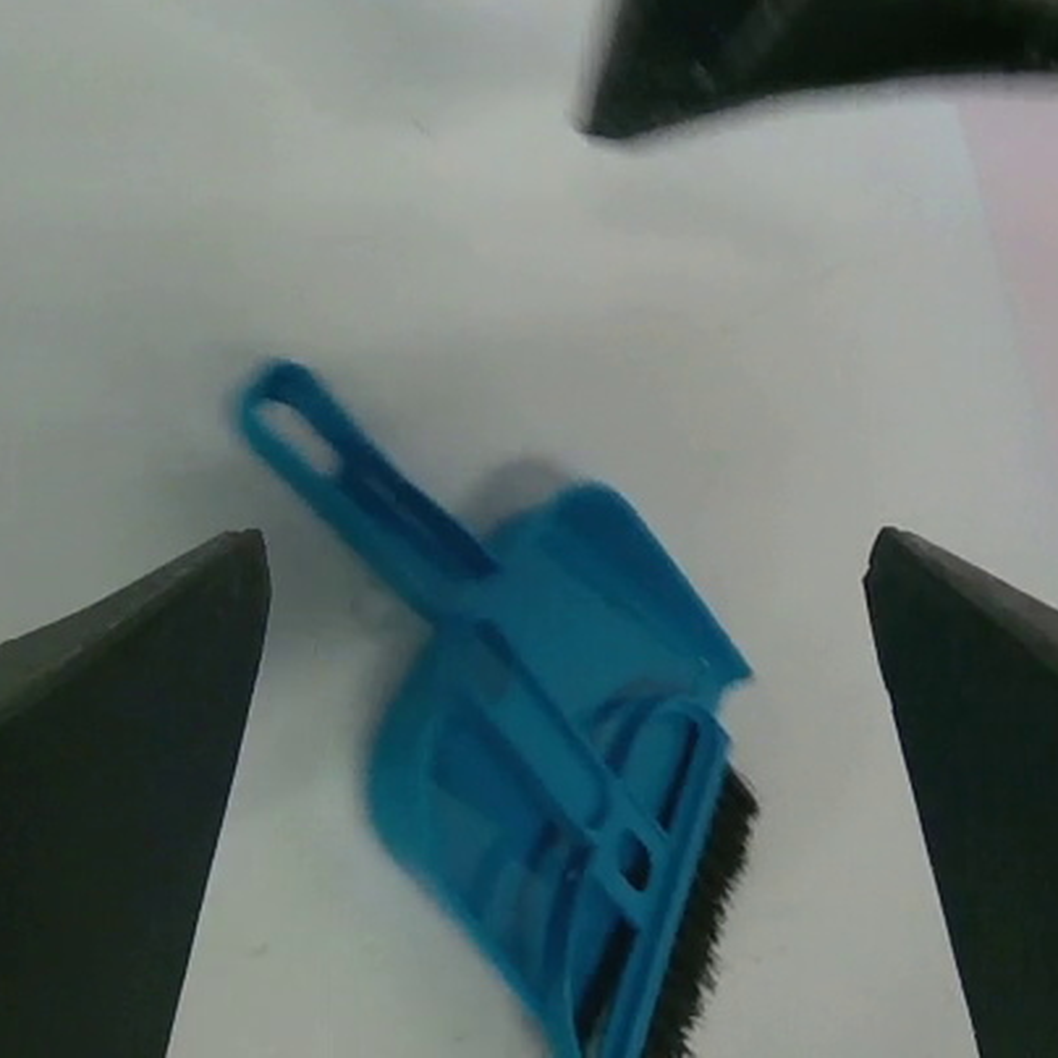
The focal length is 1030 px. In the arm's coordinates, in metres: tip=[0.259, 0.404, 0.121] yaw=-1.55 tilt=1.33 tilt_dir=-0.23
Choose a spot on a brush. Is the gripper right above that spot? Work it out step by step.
Brush: pixel (697, 915)
Going straight down, the gripper lands at: (226, 636)
Offset right in the picture ≈ 0.157 m
Offset up in the picture ≈ -0.066 m
Picture right, in the arm's axes = (cos(yaw), sin(yaw)) = (cos(-1.55), sin(-1.55)) = (0.021, -1.000)
Picture up, in the arm's axes = (-sin(yaw), cos(yaw)) = (1.000, 0.021)
Move = offset right · picture right + offset up · picture up = 0.157 · (0.021, -1.000) + (-0.066) · (1.000, 0.021) = (-0.063, -0.158) m
Goal = tip + move = (0.259, 0.404) + (-0.063, -0.158) = (0.196, 0.246) m
Length of the move = √((-0.063)² + (-0.158)²) = 0.170 m
Lined up (within 0.02 m)? 0.170 ≥ 0.02, so no
